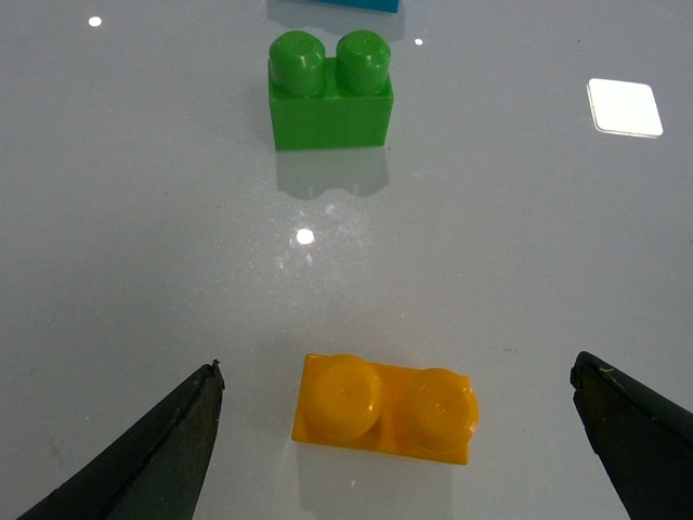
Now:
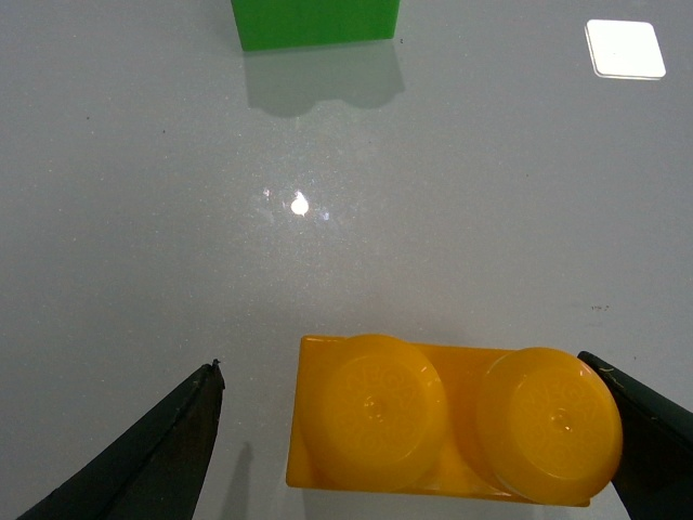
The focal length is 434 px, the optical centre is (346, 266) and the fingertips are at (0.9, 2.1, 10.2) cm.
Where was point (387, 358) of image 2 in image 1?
[352, 367]
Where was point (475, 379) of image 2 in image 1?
[402, 384]
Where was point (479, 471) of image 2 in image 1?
[401, 436]
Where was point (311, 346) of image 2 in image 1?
[310, 360]
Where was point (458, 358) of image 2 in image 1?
[396, 372]
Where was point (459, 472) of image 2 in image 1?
[392, 438]
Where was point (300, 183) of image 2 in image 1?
[309, 248]
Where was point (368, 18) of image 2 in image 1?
[367, 130]
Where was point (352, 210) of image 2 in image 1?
[344, 270]
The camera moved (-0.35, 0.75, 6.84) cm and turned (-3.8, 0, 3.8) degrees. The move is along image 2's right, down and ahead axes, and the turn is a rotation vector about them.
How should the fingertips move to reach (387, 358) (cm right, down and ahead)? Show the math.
Same point in image 1: (352, 367)
Lens distortion: small
Without the rotation = (352, 367) rotated by (3.8, 0, -3.8) degrees = (358, 336)
Shift in x = 358 - 387 = -29 px
Pixels from centre = 358 - 346 = 12 px
Depth = (focal length * move right - pixels from centre * move ahead) / shift = (434 * (-0.35) - 12 * 6.84) / (-29) = (-151.9 - 82.08) / (-29) = -233.98 / (-29) = 8.1 cm
Right of the camera = (x - centre x) * depth / focal length = (387 - 346) * 8.1 / 434 = 0.8 cm
Down from the camera = (y - centre y) * depth / focal length = (358 - 266) * 8.1 / 434 = 1.7 cm
From the fingertips = (right, down, depth) - fingertips = (0.8, 1.7, 8.1) - (0.9, 2.1, 10.2) = (-0.1, -0.4, -2.1) cm
Between the fingers? maybe
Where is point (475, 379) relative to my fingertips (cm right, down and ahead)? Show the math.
Same point in image 1: (402, 384)
Lens distortion: small
Without the rotation = (402, 384) rotated by (3.8, 0, -3.8) degrees = (408, 350)
Shift in x = 408 - 475 = -67 px
Pixels from centre = 408 - 346 = 62 px
Depth = (focal length * move right - pixels from centre * move ahead) / shift = (434 * (-0.35) - 62 * 6.84) / (-67) = (-151.9 - 424.08) / (-67) = -575.98 / (-67) = 8.6 cm
Right of the camera = (x - centre x) * depth / focal length = (475 - 346) * 8.6 / 434 = 2.6 cm
Down from the camera = (y - centre y) * depth / focal length = (379 - 266) * 8.6 / 434 = 2.2 cm
From the fingertips = (right, down, depth) - fingertips = (2.6, 2.2, 8.6) - (0.9, 2.1, 10.2) = (1.7, 0.1, -1.6) cm
Between the fingers? yes
